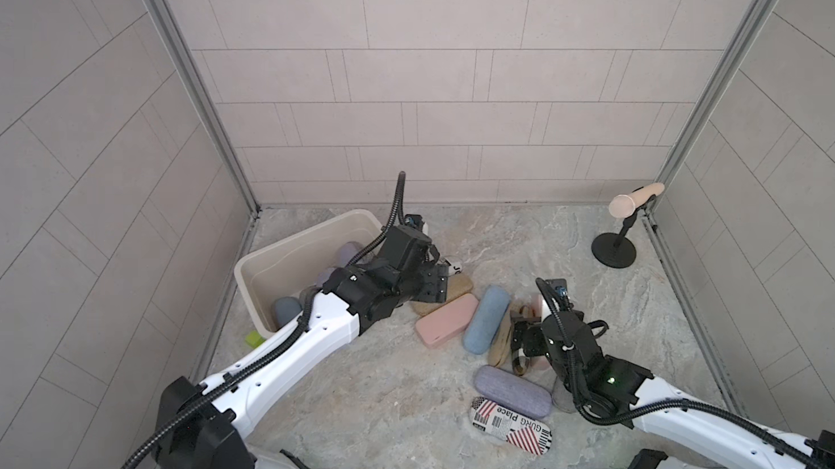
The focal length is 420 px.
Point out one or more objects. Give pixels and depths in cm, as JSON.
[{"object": "flag newspaper case front", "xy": [529, 435], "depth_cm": 79.2}, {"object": "pink microphone on black stand", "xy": [617, 251], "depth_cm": 110.2}]
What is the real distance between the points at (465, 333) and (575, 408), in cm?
36.1
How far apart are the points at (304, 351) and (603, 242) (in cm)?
90.4
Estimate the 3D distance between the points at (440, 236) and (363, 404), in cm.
48.6
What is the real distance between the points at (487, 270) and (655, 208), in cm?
57.1
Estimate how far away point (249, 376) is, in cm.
43.7
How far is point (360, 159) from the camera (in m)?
1.141
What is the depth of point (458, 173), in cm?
118.5
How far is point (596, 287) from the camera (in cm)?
104.7
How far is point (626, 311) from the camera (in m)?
1.004
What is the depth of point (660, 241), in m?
1.197
